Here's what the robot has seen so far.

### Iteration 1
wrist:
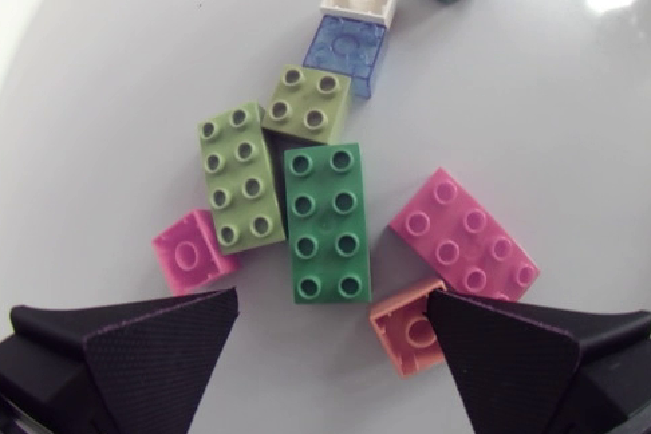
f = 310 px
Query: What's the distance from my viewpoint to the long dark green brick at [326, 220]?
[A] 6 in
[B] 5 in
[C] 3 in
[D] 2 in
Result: B

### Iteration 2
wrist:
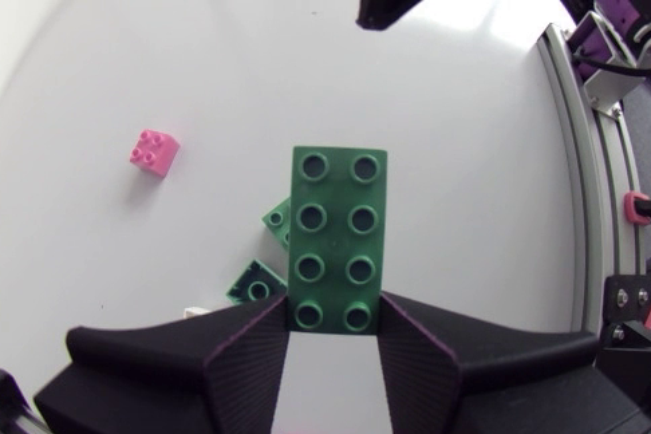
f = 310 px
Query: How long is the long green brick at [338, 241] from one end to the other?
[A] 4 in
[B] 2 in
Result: B
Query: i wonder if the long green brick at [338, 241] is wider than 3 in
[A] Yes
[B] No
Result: B

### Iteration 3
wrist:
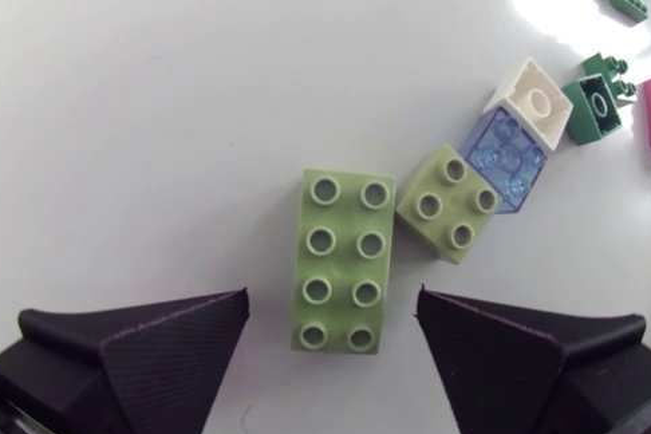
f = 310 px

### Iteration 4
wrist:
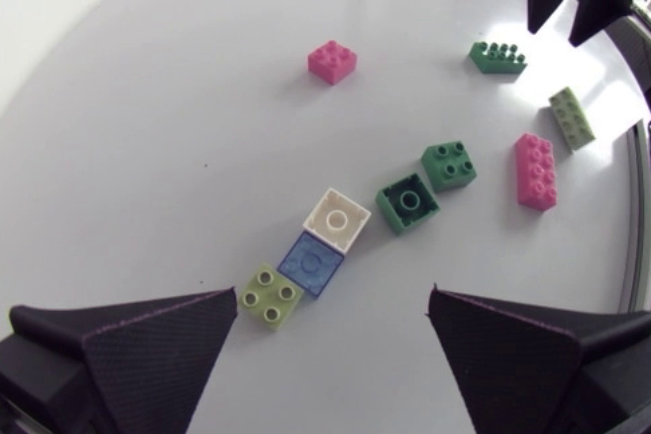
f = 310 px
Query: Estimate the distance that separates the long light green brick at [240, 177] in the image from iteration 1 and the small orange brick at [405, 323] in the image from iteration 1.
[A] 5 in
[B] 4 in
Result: B
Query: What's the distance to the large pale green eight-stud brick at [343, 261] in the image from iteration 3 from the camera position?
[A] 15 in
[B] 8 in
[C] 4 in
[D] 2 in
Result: C
